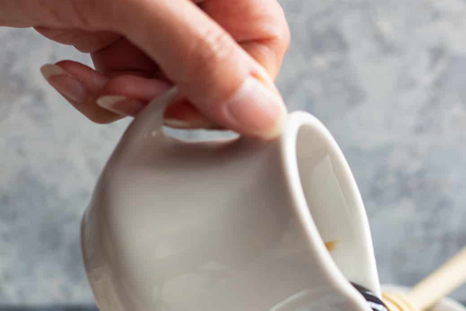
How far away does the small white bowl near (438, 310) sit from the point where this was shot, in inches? about 20.4 inches
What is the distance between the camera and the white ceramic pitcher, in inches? about 12.4 inches
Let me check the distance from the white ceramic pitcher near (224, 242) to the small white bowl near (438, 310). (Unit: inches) about 8.7 inches
